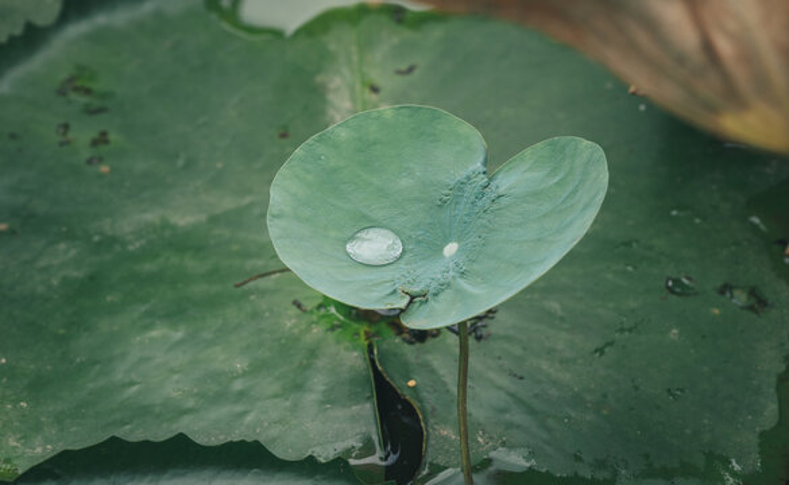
estimated 3D distance, the green lotus leaf at pixel (428, 213) to the surface at (672, 375): 5 in
more distant: the surface at (204, 286) or the green lotus leaf at pixel (428, 213): The surface at (204, 286)
the water droplet at pixel (374, 247) camera depth: 16 in
camera range to the surface at (318, 10): 23 in
distance camera to the surface at (672, 375): 18 in
lens-to-surface at (403, 45) distance: 22 in
dist the surface at (318, 10) to the water droplet at pixel (374, 247): 9 in
